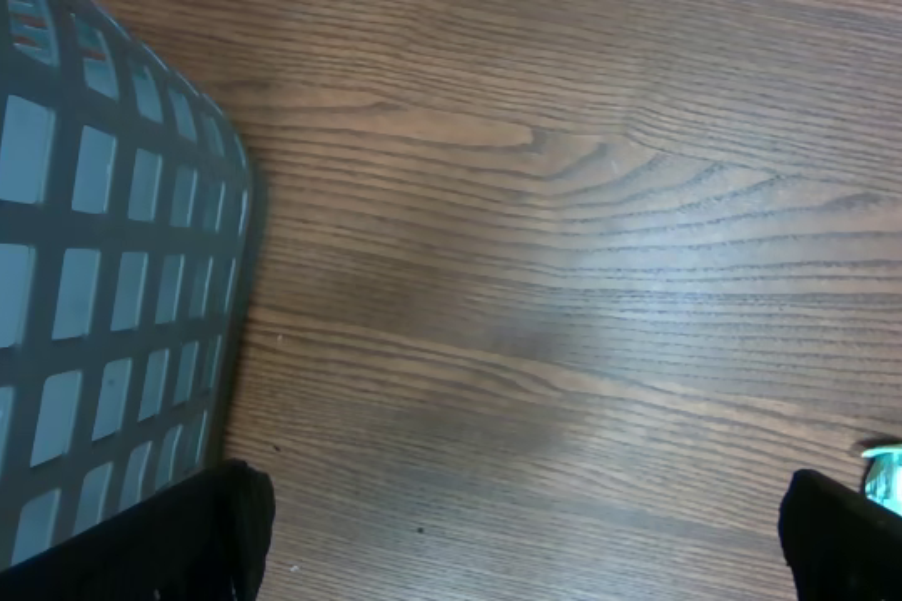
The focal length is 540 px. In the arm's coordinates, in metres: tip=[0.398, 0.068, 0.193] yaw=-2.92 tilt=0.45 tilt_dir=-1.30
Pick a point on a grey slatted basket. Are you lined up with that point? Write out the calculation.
Grey slatted basket: pixel (124, 194)
Where the gripper would land: (524, 363)
Error right in the picture ≈ -0.123 m
Error up in the picture ≈ 0.065 m
Picture right, in the arm's axes = (cos(yaw), sin(yaw)) = (cos(-2.92), sin(-2.92)) = (-0.976, -0.220)
Picture up, in the arm's axes = (-sin(yaw), cos(yaw)) = (0.220, -0.976)
Move = error right × picture right + error up × picture up = -0.123 × (-0.976, -0.220) + 0.065 × (0.220, -0.976) = (0.134, -0.036) m
New position = tip + move = (0.398, 0.068) + (0.134, -0.036) = (0.532, 0.032) m
Length of the move = √(0.134² + (-0.036)²) = 0.139 m
Lined up (within 0.02 m)? 0.139 ≥ 0.02, so no
